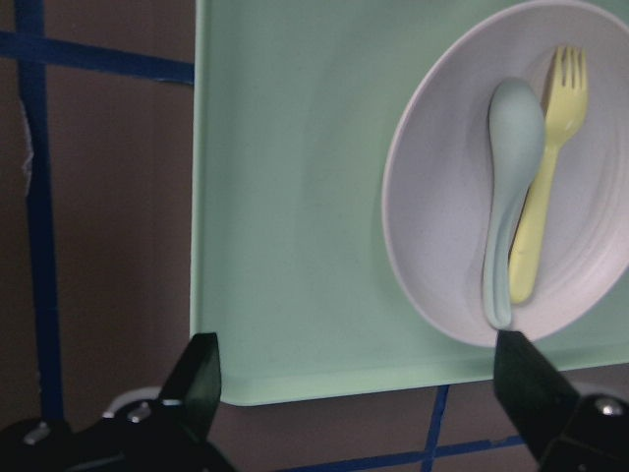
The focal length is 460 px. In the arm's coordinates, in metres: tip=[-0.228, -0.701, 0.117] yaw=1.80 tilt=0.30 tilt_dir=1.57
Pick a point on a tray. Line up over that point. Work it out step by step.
Tray: at (307, 84)
Going straight down, the gripper lands at: (294, 257)
Error right in the picture ~ 0.009 m
Error up in the picture ~ 0.091 m
Picture right, in the arm's axes = (cos(yaw), sin(yaw)) = (cos(1.80), sin(1.80)) = (-0.227, 0.974)
Picture up, in the arm's axes = (-sin(yaw), cos(yaw)) = (-0.974, -0.227)
Move = error right * picture right + error up * picture up = 0.009 * (-0.227, 0.974) + 0.091 * (-0.974, -0.227) = (-0.091, -0.012) m
Target = tip + move = (-0.228, -0.701) + (-0.091, -0.012) = (-0.319, -0.713) m
Distance to move = sqrt((-0.091)**2 + (-0.012)**2) = 0.092 m
Lined up already (within 0.02 m)? 0.092 >= 0.02, so no
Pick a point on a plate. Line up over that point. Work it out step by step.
Plate: at (437, 171)
Going straight down, the gripper lands at: (294, 257)
Error right in the picture ~ 0.084 m
Error up in the picture ~ 0.043 m
Picture right, in the arm's axes = (cos(yaw), sin(yaw)) = (cos(1.80), sin(1.80)) = (-0.227, 0.974)
Picture up, in the arm's axes = (-sin(yaw), cos(yaw)) = (-0.974, -0.227)
Move = error right * picture right + error up * picture up = 0.084 * (-0.227, 0.974) + 0.043 * (-0.974, -0.227) = (-0.061, 0.072) m
Target = tip + move = (-0.228, -0.701) + (-0.061, 0.072) = (-0.289, -0.629) m
Distance to move = sqrt((-0.061)**2 + 0.072**2) = 0.094 m
Lined up already (within 0.02 m)? 0.094 >= 0.02, so no
